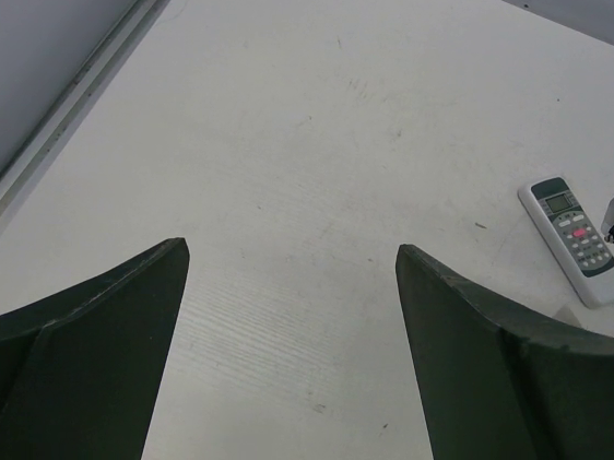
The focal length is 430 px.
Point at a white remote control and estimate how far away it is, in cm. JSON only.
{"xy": [573, 238], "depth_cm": 41.4}
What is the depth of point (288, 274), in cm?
36.6
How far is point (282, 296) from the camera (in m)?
0.36
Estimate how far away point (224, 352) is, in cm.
33.1
